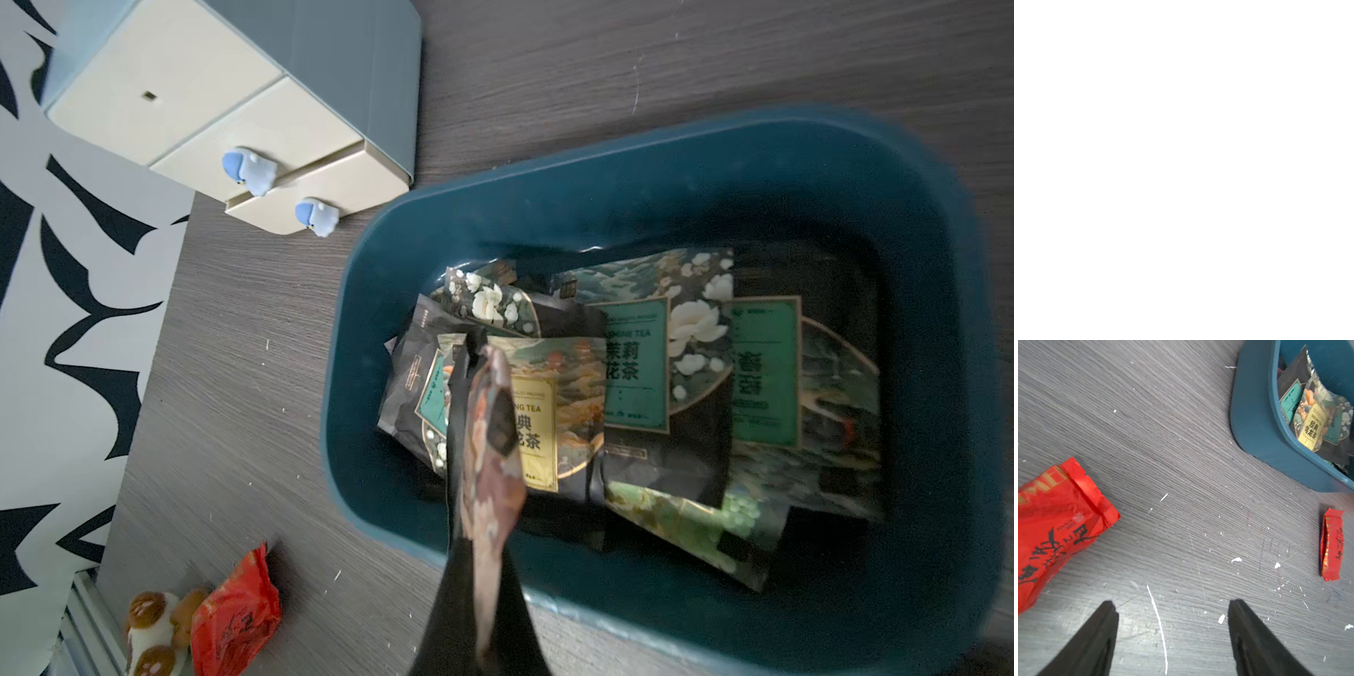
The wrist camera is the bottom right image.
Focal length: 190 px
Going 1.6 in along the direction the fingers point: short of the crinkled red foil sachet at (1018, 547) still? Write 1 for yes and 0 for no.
0
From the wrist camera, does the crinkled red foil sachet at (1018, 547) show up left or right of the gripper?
left
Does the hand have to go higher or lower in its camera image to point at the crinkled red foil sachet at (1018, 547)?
up
